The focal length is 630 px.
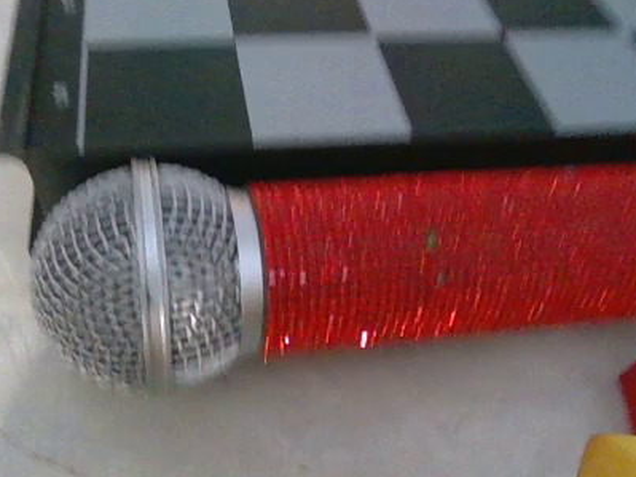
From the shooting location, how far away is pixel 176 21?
172 mm

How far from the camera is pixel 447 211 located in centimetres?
14.3

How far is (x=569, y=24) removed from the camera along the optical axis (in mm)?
198

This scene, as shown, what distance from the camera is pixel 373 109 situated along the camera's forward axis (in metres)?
0.161

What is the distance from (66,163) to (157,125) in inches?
0.91

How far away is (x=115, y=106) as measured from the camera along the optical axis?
0.487 ft

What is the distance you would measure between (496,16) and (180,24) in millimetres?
95

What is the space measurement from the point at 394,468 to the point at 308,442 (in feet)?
0.068

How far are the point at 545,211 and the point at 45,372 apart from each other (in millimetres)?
125

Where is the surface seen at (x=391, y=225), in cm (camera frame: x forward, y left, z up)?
(13.7, -1.5, 0.3)

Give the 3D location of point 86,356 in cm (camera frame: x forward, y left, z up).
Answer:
(12.2, 4.6, -2.4)

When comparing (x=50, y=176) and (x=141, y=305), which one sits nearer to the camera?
(x=141, y=305)

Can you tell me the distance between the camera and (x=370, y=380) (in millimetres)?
161

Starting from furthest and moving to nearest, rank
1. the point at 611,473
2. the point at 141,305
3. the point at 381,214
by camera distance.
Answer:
the point at 381,214 > the point at 141,305 > the point at 611,473

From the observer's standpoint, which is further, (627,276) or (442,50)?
(442,50)

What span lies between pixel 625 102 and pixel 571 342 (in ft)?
0.218

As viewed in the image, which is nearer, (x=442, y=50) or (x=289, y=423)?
(x=289, y=423)

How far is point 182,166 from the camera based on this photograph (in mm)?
147

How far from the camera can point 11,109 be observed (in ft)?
0.464

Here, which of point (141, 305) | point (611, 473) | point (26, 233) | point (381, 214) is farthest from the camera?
point (26, 233)

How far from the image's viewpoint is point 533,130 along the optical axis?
0.540 ft

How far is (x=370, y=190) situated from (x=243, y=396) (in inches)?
2.31

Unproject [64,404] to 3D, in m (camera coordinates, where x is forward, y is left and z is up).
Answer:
(0.144, 0.060, -0.040)
